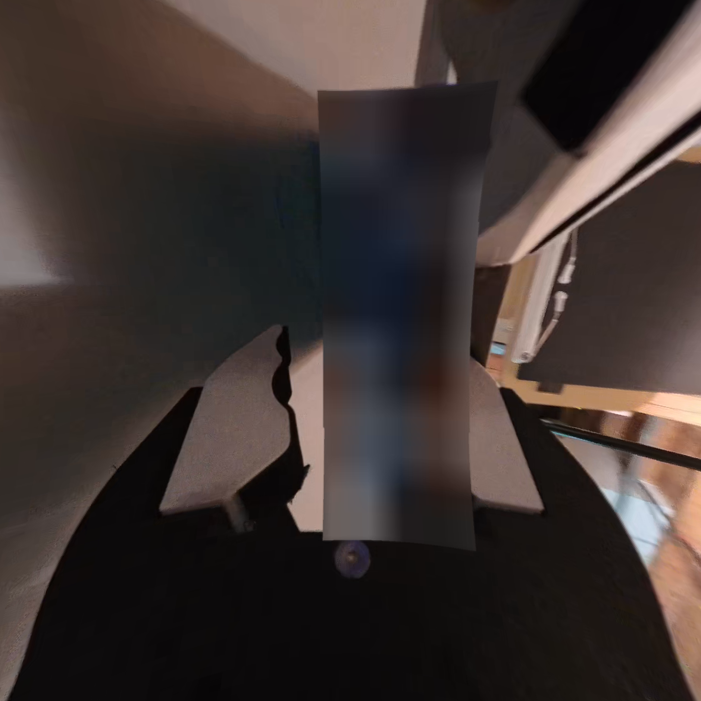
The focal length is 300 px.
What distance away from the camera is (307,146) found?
160 millimetres

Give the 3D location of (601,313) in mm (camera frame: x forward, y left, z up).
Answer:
(391, -330, 49)

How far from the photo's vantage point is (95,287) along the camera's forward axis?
0.089m

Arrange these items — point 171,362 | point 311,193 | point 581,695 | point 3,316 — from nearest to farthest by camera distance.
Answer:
point 581,695, point 3,316, point 171,362, point 311,193

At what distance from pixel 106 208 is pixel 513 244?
0.115 meters

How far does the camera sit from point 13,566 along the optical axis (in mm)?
86

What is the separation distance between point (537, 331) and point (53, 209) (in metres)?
0.444

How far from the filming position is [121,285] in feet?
0.312

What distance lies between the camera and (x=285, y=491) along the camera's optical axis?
74 mm

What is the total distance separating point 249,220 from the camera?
0.445ft

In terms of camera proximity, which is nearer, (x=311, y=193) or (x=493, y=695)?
(x=493, y=695)

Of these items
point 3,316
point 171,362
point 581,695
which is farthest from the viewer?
point 171,362

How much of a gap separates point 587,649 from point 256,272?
153 millimetres

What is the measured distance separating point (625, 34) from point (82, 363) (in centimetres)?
13.2

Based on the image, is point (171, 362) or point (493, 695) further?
point (171, 362)

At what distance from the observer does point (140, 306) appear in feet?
0.334

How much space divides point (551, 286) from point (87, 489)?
17.82 inches

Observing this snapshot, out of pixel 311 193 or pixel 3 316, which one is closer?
pixel 3 316

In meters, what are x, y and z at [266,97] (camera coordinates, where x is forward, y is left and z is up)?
(0.130, 0.036, 0.110)

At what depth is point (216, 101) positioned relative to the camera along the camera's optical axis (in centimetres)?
11.0

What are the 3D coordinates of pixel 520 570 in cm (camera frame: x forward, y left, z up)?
(4.8, -2.7, -3.5)

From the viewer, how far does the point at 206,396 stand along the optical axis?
88mm

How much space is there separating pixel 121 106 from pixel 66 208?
0.111 ft
